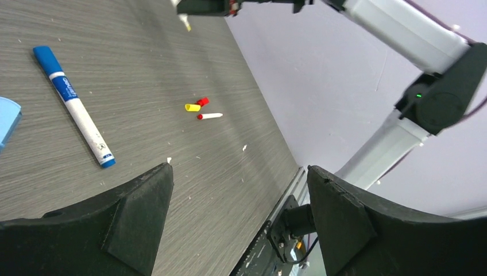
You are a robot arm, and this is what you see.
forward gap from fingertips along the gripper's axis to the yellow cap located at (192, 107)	24.9 centimeters
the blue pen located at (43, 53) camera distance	25.4 centimeters
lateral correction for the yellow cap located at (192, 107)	left 9.0 centimeters
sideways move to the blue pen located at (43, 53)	left 20.5 centimeters
